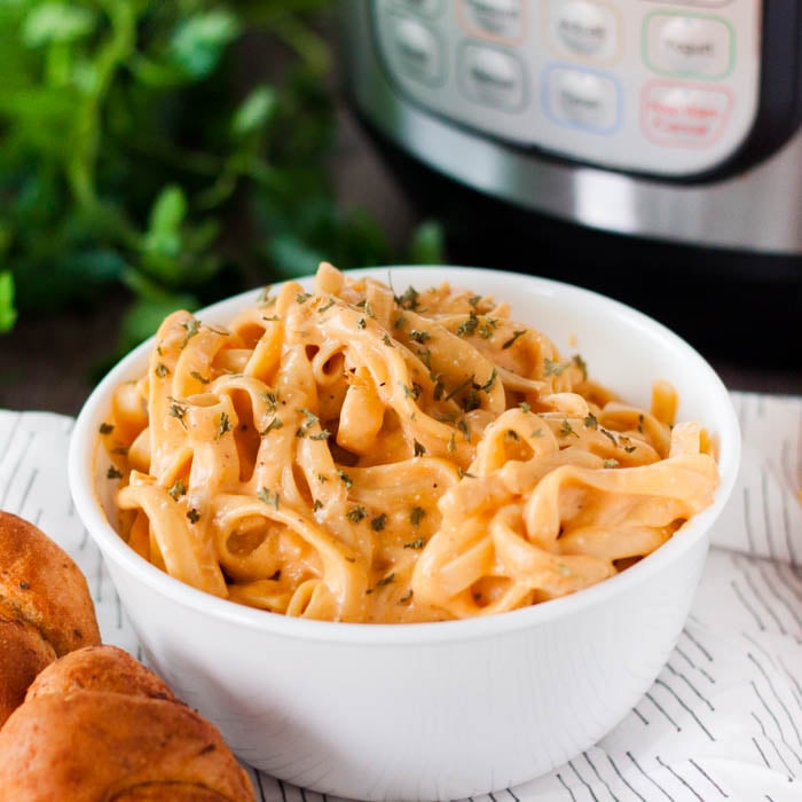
Which is largest, the pressure cooker button seen at [689, 45] or the fettuccine pasta seen at [390, 456]?
It's the fettuccine pasta.
What's the length of the vector from the fettuccine pasta seen at [390, 456] to the pressure cooker button seen at [689, 45]?
It's about 0.166 m.
Quick one: the fettuccine pasta seen at [390, 456] or the pressure cooker button seen at [689, 45], which is farther out from the camera?
That's the pressure cooker button.
